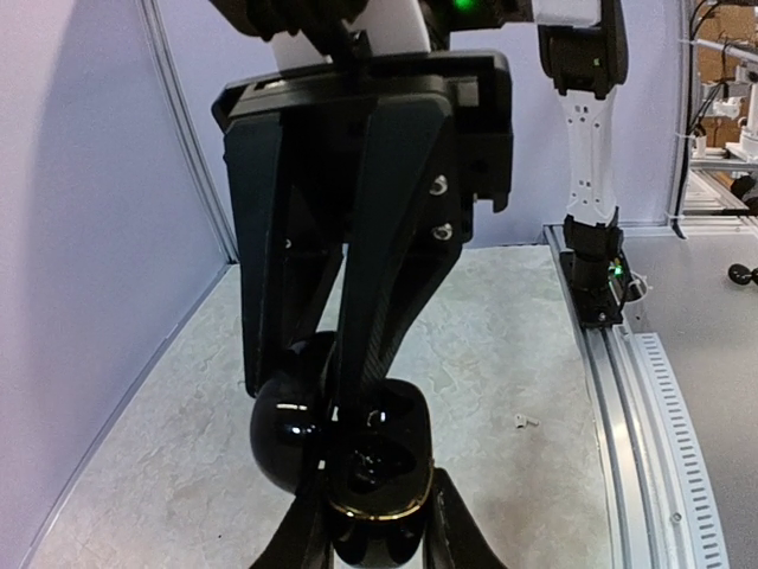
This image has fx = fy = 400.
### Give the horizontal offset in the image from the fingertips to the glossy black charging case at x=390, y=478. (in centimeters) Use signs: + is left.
-0.3

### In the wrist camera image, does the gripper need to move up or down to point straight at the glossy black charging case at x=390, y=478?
up

